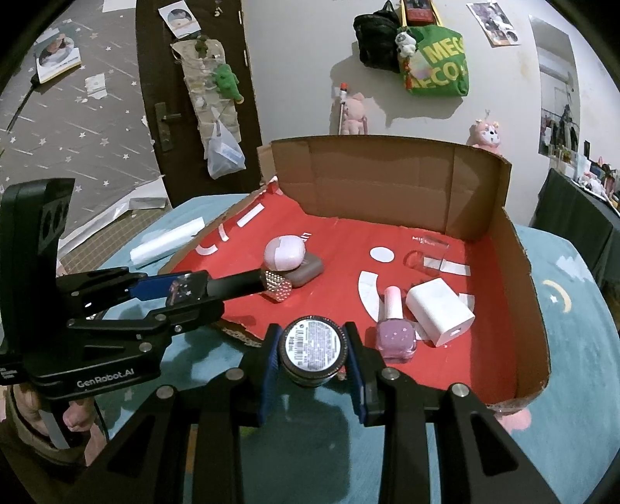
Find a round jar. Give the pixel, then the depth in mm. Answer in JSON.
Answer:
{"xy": [312, 343], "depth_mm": 98}

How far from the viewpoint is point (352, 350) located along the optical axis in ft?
0.305

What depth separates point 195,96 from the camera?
862 millimetres

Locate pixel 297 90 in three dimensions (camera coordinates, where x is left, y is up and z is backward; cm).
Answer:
(8.1, 107.7, -113.6)

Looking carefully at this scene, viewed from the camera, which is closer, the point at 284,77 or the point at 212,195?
the point at 212,195

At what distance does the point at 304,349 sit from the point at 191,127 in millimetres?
1311

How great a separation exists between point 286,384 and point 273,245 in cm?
14.8

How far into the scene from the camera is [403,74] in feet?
2.456

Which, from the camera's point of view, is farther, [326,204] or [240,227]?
[326,204]

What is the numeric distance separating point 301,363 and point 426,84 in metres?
1.198

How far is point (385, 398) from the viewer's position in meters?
0.068

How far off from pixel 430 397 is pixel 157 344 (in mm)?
125

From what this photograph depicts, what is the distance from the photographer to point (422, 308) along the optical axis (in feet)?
0.641

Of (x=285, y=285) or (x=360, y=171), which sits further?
(x=360, y=171)

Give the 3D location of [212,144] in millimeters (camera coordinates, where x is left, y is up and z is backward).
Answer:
(512, 650, -1044)

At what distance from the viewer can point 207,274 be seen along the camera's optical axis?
16.4 centimetres

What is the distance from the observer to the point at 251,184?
1507 mm

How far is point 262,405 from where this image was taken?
0.067 meters
